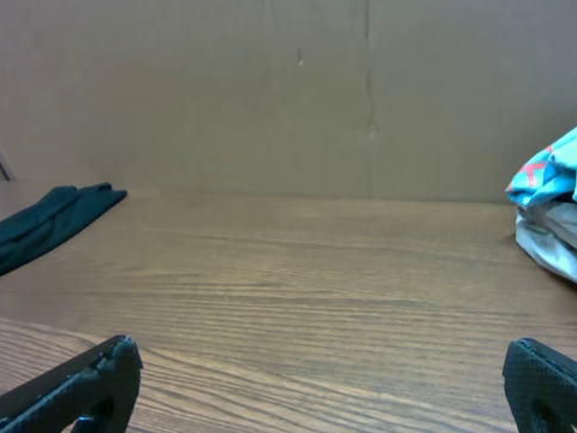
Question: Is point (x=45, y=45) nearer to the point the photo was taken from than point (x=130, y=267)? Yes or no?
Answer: no

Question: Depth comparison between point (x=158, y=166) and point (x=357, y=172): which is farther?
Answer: point (x=158, y=166)

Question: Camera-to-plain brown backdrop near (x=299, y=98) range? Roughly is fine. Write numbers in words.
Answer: fifty-nine centimetres

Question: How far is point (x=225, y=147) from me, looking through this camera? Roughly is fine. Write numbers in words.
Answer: sixty-nine centimetres

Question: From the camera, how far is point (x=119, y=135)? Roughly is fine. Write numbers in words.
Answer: seventy-six centimetres

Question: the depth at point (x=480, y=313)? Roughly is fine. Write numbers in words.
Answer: thirty-six centimetres

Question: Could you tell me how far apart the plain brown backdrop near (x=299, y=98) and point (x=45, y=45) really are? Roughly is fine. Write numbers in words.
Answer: forty-seven centimetres

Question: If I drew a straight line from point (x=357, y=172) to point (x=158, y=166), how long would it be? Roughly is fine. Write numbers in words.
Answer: thirty-eight centimetres

